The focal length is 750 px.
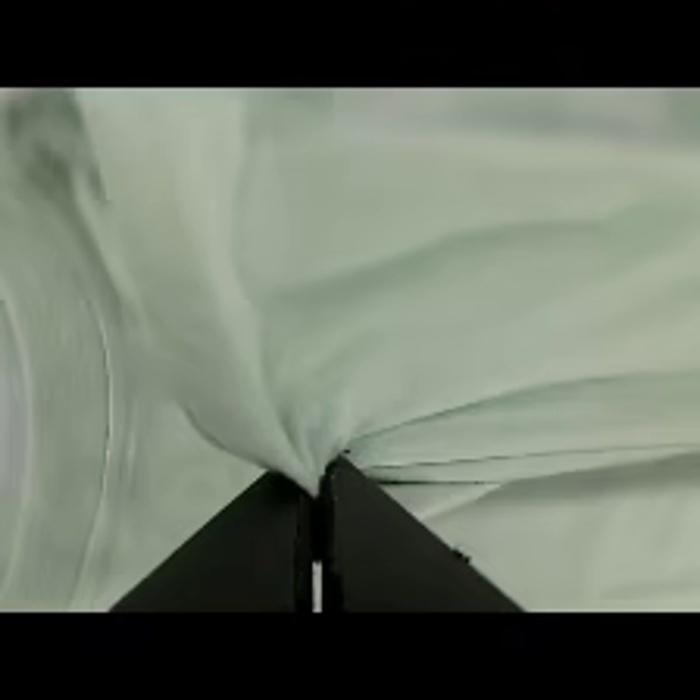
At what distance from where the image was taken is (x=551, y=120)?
9.62 inches

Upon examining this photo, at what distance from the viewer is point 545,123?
0.24 m

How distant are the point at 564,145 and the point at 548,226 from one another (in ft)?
0.09

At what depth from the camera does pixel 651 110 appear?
25.3 cm

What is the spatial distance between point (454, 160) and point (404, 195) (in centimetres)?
2.0

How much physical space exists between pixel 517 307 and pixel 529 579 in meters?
0.12

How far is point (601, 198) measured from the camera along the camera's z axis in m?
0.26

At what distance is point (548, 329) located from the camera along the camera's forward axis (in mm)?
272

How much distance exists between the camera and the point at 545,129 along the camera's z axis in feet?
0.80

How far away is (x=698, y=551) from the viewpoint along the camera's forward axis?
0.33 metres

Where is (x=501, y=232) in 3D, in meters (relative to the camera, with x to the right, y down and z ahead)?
(0.060, -0.044, 0.255)

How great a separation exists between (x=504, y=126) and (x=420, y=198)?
35 mm

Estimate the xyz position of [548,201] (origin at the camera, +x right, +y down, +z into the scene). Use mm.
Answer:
(75, -54, 254)

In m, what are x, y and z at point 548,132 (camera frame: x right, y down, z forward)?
(0.073, -0.075, 0.246)

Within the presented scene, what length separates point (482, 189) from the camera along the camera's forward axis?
24.7 centimetres

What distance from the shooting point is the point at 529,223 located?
0.26 m
